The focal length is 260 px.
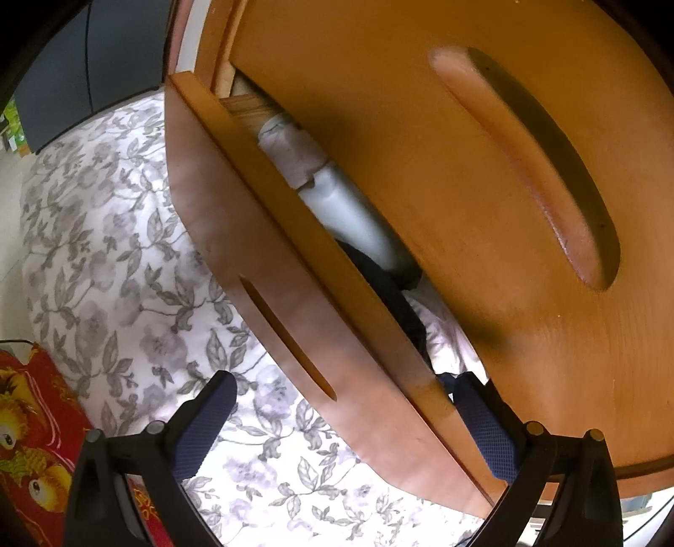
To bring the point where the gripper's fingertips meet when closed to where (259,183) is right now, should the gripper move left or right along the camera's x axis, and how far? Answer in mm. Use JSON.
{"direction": "left", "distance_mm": 35}

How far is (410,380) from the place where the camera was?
0.103 metres

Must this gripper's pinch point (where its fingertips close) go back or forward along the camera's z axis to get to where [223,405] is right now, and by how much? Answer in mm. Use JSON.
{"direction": "back", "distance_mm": 35}

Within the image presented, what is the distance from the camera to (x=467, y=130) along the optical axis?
6.7 cm

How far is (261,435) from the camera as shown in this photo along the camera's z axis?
294 millimetres

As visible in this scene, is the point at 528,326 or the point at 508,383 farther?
the point at 508,383

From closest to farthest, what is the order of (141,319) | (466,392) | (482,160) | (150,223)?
(482,160)
(466,392)
(141,319)
(150,223)

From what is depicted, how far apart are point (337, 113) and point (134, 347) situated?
345 mm

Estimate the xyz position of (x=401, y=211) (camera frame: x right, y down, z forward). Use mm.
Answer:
(26, -37, 107)

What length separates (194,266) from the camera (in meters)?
0.319

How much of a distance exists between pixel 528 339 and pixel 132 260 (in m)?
0.431

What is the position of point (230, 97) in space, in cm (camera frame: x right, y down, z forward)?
(-8.7, -15.7, 14.5)

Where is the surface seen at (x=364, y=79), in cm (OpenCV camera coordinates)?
(0.9, -8.9, 7.8)

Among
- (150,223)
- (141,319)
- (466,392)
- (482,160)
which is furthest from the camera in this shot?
(150,223)

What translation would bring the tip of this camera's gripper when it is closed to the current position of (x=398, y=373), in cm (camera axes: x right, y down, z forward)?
(2.3, -0.4, -2.7)

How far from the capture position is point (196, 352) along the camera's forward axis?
292 millimetres

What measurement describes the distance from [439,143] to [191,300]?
1.105 ft

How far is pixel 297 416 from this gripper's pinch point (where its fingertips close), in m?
0.239

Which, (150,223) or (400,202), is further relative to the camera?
(150,223)

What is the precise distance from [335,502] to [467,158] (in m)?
0.425

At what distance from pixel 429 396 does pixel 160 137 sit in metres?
0.579

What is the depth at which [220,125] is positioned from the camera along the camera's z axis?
3.62 inches

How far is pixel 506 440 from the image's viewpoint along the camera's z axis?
0.206 feet

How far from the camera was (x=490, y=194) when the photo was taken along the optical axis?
0.248 ft

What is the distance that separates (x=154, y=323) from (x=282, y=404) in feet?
0.670

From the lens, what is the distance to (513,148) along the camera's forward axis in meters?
0.060

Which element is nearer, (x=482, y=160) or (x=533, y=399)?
(x=482, y=160)
